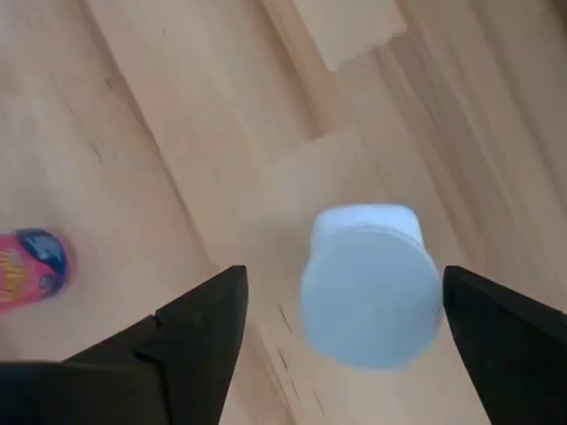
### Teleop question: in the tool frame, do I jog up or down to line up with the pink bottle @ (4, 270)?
Down.

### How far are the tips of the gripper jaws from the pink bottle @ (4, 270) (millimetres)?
Approximately 153 mm.

